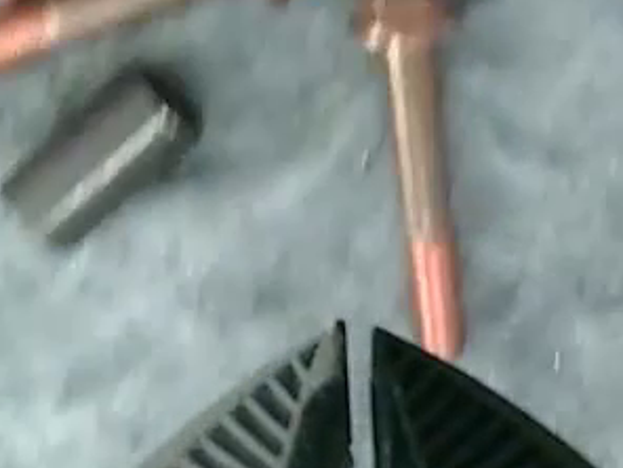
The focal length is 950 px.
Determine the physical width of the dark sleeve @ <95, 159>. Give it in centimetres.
about 1.8 centimetres
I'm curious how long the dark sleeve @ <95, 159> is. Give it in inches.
about 1.6 inches
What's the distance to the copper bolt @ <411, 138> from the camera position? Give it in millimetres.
about 171 millimetres
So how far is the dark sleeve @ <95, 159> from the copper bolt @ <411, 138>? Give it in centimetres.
about 5.7 centimetres
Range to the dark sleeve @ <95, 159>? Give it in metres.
about 0.172 metres
